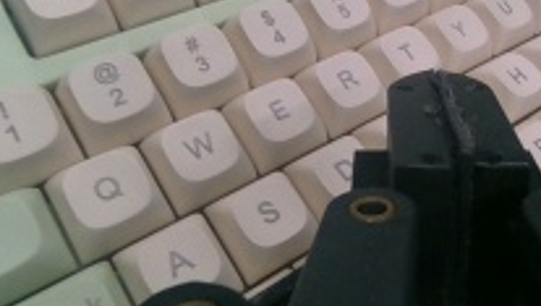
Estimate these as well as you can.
Please compare the spot at (322, 173) and the spot at (375, 166) and say which is nearer to the camera.
A. the spot at (375, 166) B. the spot at (322, 173)
Answer: A
Please compare the spot at (534, 45) and the spot at (69, 168) and say which is nearer to the camera.
A. the spot at (69, 168) B. the spot at (534, 45)
Answer: A
How far are the spot at (510, 116) and the spot at (524, 53) from each other?
A. 0.043 m B. 0.022 m
Answer: B
